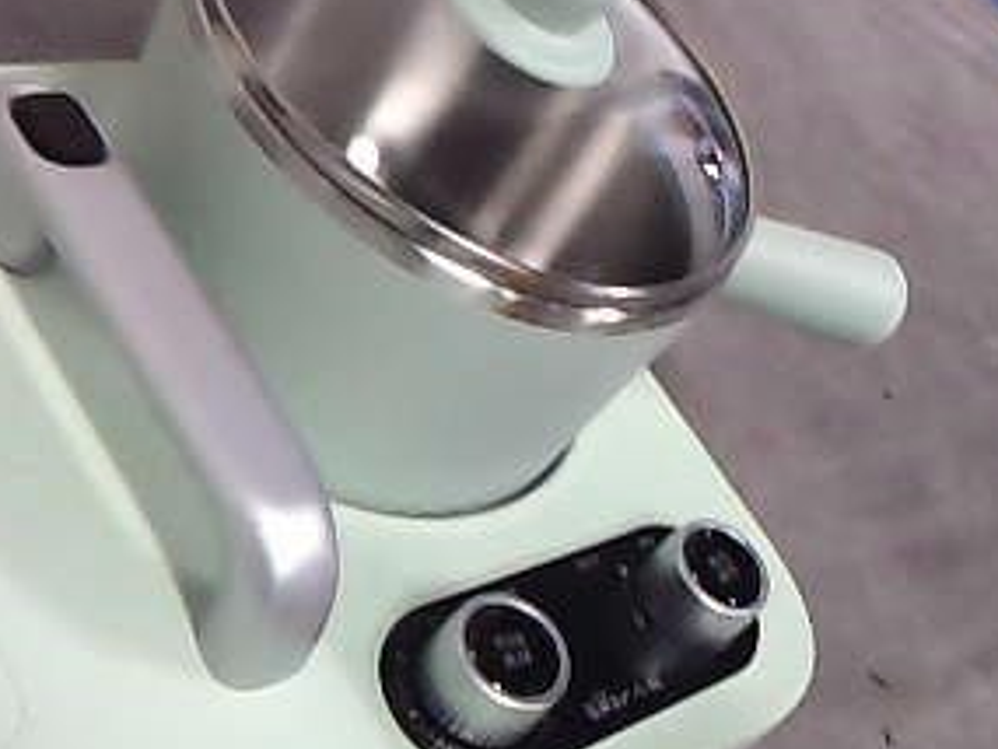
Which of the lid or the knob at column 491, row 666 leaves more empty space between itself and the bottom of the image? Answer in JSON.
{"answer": "the lid"}
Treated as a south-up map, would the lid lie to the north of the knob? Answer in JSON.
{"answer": "no"}
